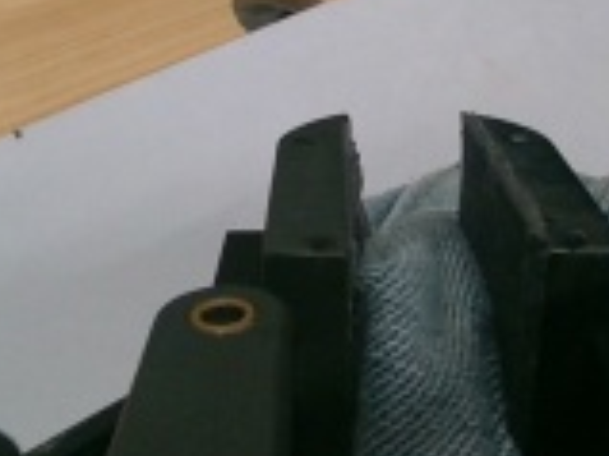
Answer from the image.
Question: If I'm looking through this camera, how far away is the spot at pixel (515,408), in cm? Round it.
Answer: About 9 cm.

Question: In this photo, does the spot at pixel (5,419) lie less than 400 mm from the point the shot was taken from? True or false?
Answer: True.

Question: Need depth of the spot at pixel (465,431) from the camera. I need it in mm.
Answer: About 86 mm.

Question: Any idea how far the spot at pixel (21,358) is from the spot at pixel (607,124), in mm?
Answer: About 265 mm.

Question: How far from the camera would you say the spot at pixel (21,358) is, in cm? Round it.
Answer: About 23 cm.

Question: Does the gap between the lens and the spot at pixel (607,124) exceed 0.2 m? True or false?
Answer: True.

